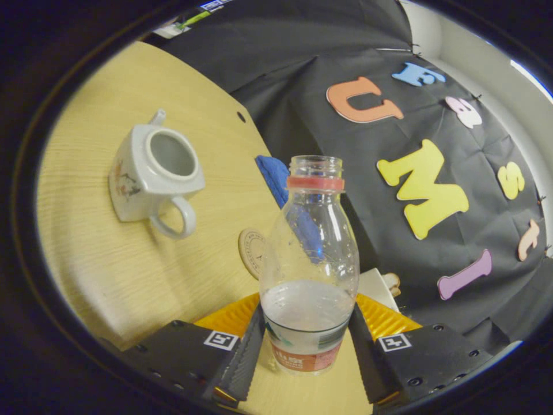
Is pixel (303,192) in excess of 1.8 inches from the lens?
yes

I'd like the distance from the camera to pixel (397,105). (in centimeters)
about 55.2 centimeters

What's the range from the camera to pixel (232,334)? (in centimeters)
about 7.8 centimeters

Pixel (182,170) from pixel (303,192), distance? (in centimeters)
about 10.5 centimeters

